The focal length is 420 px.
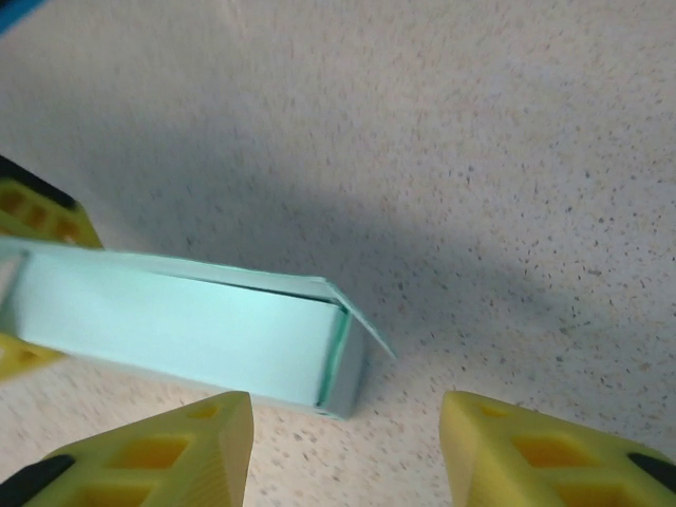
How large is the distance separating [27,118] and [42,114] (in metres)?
0.02

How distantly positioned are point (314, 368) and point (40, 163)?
399mm

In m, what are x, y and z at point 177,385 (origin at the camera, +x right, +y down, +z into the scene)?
(-0.107, 0.085, 0.273)

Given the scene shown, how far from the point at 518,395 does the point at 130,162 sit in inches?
14.40

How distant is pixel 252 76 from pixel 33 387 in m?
0.32

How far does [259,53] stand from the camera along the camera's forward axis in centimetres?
40.9

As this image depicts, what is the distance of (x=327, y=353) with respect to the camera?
0.15 m

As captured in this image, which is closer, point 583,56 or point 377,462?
point 377,462

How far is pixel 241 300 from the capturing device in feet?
0.54

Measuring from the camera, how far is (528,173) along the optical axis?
0.29 m

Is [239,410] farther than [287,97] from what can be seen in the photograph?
No

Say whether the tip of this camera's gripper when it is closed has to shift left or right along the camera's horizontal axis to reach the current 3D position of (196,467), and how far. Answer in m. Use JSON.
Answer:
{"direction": "left", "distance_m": 0.023}

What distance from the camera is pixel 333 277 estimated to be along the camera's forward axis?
288 mm

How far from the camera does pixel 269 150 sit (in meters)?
0.35

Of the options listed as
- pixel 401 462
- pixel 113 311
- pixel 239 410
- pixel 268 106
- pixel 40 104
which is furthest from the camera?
pixel 40 104

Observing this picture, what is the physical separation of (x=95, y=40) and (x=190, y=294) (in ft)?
1.53

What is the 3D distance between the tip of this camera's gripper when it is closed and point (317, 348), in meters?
0.06

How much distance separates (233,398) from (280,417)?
18.2 cm

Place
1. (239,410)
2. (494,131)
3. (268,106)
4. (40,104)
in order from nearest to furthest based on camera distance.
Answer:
(239,410), (494,131), (268,106), (40,104)

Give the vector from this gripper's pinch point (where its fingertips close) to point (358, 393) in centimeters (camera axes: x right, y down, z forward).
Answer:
(1.0, 4.8, 15.8)

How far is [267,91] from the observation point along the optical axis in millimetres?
383

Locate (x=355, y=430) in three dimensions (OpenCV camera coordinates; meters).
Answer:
(0.009, 0.101, 0.242)

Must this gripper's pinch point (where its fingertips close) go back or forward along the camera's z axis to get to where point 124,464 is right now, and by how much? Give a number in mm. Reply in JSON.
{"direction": "back", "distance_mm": 25}

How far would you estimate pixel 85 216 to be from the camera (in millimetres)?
195

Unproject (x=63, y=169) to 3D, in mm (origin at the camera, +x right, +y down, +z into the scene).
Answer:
(-262, -84, 389)

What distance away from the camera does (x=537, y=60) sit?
1.114 ft
